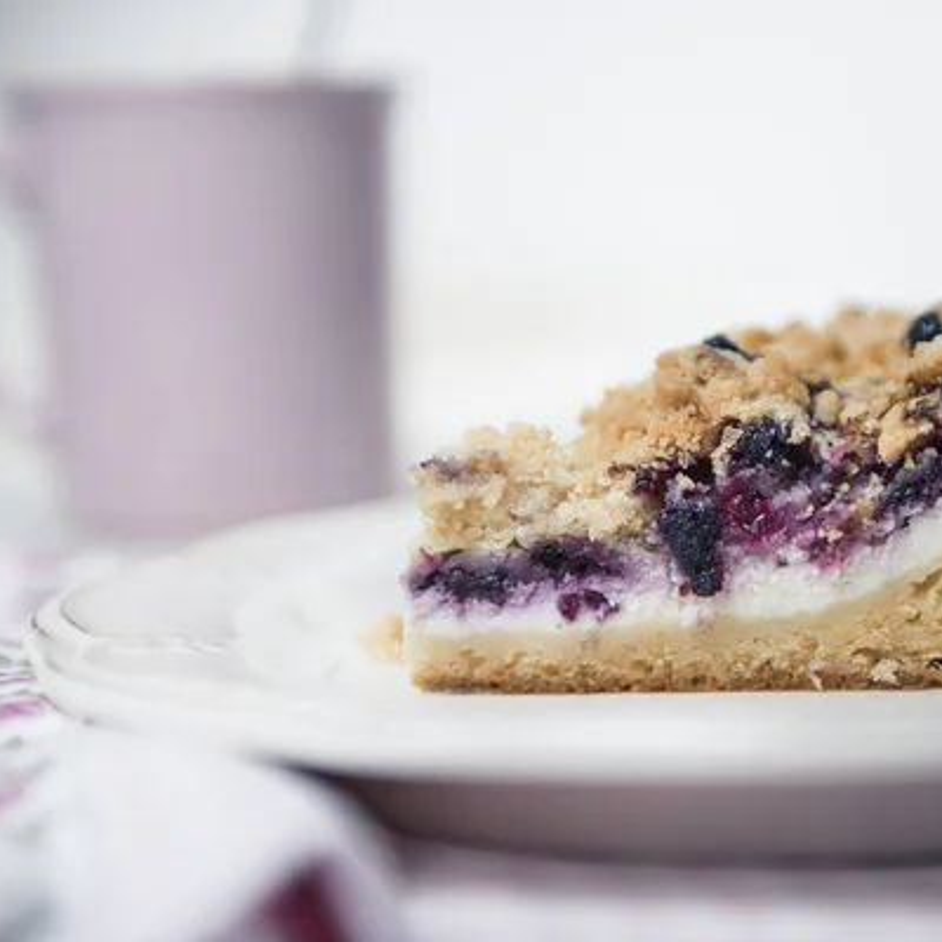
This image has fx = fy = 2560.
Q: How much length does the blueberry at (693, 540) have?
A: 1.3 cm
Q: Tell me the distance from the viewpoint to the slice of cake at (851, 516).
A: 33.2 cm
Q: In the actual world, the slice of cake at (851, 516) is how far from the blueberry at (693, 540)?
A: 2.1 cm
